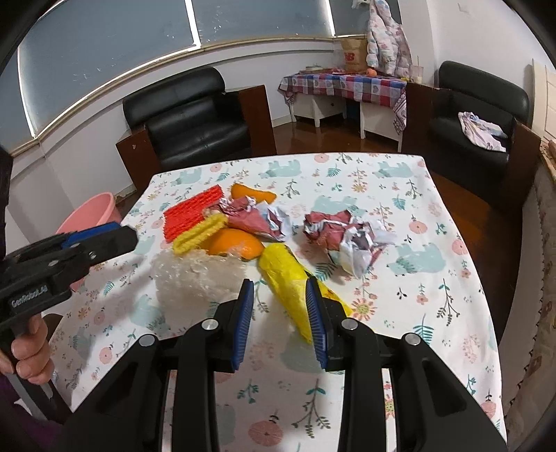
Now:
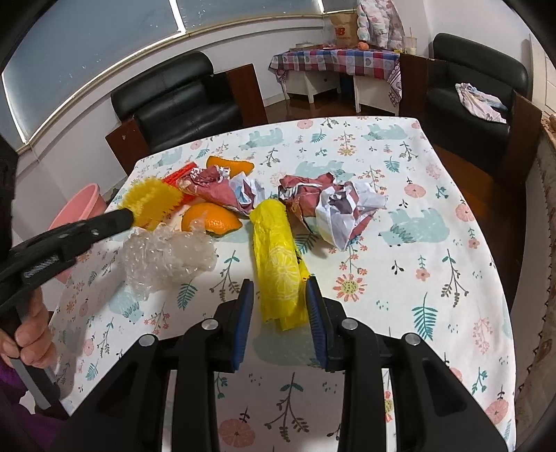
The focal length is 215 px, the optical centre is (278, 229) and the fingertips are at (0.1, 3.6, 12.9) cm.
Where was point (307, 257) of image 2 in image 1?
[327, 283]
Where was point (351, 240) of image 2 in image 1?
[365, 270]
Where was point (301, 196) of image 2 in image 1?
[328, 233]
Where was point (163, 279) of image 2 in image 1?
[197, 297]
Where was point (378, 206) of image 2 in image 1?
[388, 242]
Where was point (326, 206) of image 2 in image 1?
[348, 242]
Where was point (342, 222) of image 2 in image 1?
[361, 257]
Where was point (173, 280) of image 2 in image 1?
[208, 299]
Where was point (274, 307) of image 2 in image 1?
[299, 323]
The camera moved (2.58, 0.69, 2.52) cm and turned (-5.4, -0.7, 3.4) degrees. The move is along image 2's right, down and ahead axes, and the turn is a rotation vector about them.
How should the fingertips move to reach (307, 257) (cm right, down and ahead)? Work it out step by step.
In image 1: (327, 283)
Lens distortion: too large to triangulate
Depth ≈ 15.9 cm
Right of the camera = (x - centre x) * depth / focal length = (307 - 278) * 15.9 / 215 = 2.1 cm
Down from the camera = (y - centre y) * depth / focal length = (257 - 229) * 15.9 / 215 = 2.1 cm
From the fingertips = (right, down, depth) - fingertips = (2.1, 2.1, 15.9) - (0.1, 3.6, 12.9) = (2.0, -1.5, 3.0) cm
Would closing now pinch that exact spot? no
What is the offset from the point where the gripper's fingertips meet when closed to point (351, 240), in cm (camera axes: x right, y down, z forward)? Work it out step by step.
In image 1: (365, 270)
Lens distortion: too large to triangulate
Depth ≈ 15.9 cm
Right of the camera ≈ 5.6 cm
Down from the camera ≈ 0.9 cm
From the fingertips = (right, down, depth) - fingertips = (5.6, 0.9, 15.9) - (0.1, 3.6, 12.9) = (5.5, -2.7, 3.0) cm
Would closing now pinch that exact spot? no
